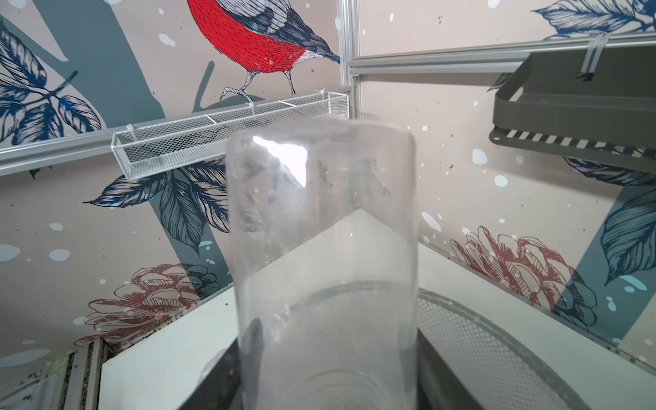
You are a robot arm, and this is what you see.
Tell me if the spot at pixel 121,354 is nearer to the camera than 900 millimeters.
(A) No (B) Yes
(B)
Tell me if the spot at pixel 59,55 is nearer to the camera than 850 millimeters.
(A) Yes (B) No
(A)
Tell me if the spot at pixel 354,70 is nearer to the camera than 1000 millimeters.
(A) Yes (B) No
(A)
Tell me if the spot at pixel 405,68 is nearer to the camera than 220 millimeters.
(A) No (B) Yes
(A)
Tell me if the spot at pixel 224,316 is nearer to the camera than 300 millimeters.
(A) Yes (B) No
(B)
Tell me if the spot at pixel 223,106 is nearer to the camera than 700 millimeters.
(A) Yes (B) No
(A)
